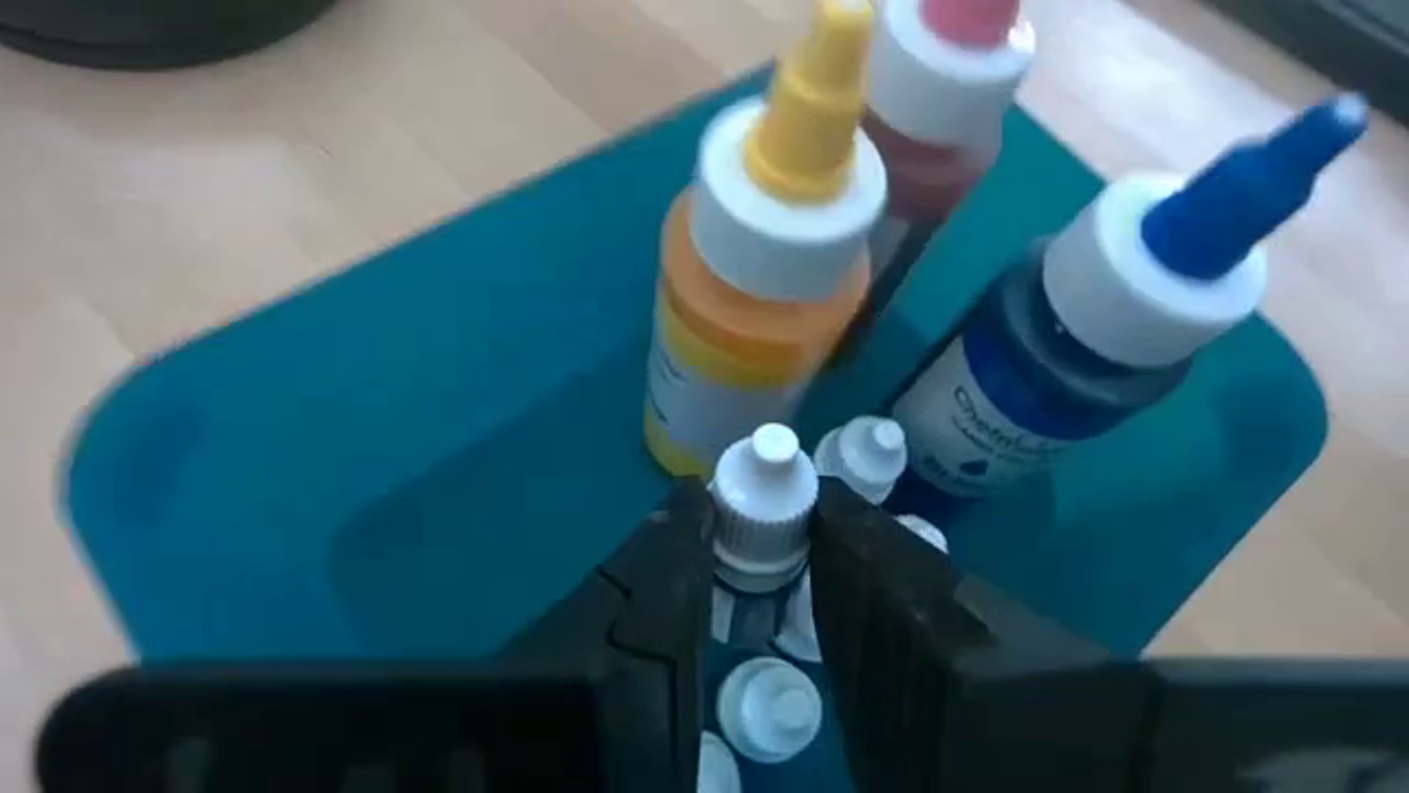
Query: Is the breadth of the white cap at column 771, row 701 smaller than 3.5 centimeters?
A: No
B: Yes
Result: B
